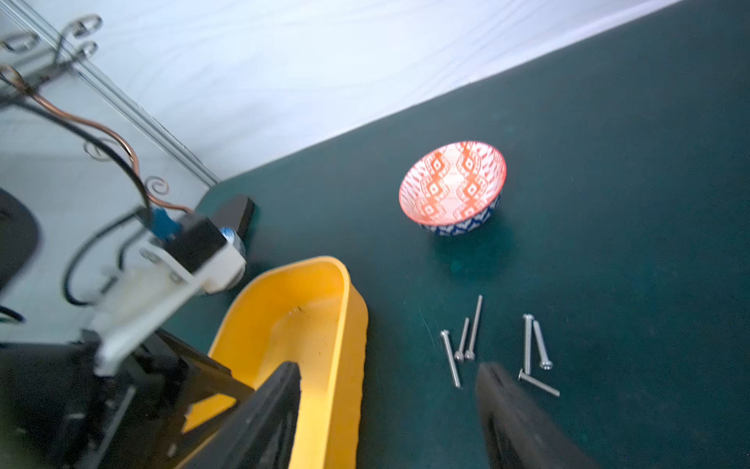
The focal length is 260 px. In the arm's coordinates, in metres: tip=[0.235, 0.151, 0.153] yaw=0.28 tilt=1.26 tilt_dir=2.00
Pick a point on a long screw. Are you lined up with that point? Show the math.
Long screw: pixel (527, 316)
Going straight down, the gripper lands at: (465, 441)
Offset right in the picture ≈ 0.069 m
Offset up in the picture ≈ 0.076 m
Picture right, in the arm's axes = (cos(yaw), sin(yaw)) = (cos(0.28), sin(0.28)) = (0.961, 0.276)
Picture up, in the arm's axes = (-sin(yaw), cos(yaw)) = (-0.276, 0.961)
Move = offset right · picture right + offset up · picture up = 0.069 · (0.961, 0.276) + 0.076 · (-0.276, 0.961) = (0.045, 0.092) m
Goal = tip + move = (0.235, 0.151) + (0.045, 0.092) = (0.280, 0.243) m
Length of the move = √(0.045² + 0.092²) = 0.102 m
Lined up (within 0.02 m)? 0.102 ≥ 0.02, so no
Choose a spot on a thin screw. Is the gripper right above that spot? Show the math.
Thin screw: pixel (545, 364)
Going straight down, the gripper lands at: (465, 441)
Offset right in the picture ≈ 0.069 m
Offset up in the picture ≈ 0.041 m
Picture right, in the arm's axes = (cos(yaw), sin(yaw)) = (cos(0.28), sin(0.28)) = (0.961, 0.276)
Picture up, in the arm's axes = (-sin(yaw), cos(yaw)) = (-0.276, 0.961)
Move = offset right · picture right + offset up · picture up = 0.069 · (0.961, 0.276) + 0.041 · (-0.276, 0.961) = (0.055, 0.058) m
Goal = tip + move = (0.235, 0.151) + (0.055, 0.058) = (0.290, 0.209) m
Length of the move = √(0.055² + 0.058²) = 0.080 m
Lined up (within 0.02 m)? 0.080 ≥ 0.02, so no
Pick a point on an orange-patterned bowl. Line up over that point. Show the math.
Orange-patterned bowl: pixel (451, 186)
Going straight down, the gripper lands at: (465, 441)
Offset right in the picture ≈ 0.038 m (as if seen from straight overhead; perspective puts the point's pixel left of the landing spot)
Offset up in the picture ≈ 0.243 m
Picture right, in the arm's axes = (cos(yaw), sin(yaw)) = (cos(0.28), sin(0.28)) = (0.961, 0.276)
Picture up, in the arm's axes = (-sin(yaw), cos(yaw)) = (-0.276, 0.961)
Move = offset right · picture right + offset up · picture up = 0.038 · (0.961, 0.276) + 0.243 · (-0.276, 0.961) = (-0.031, 0.244) m
Goal = tip + move = (0.235, 0.151) + (-0.031, 0.244) = (0.204, 0.395) m
Length of the move = √((-0.031)² + 0.244²) = 0.246 m
Already lined up (within 0.02 m)? 0.246 ≥ 0.02, so no
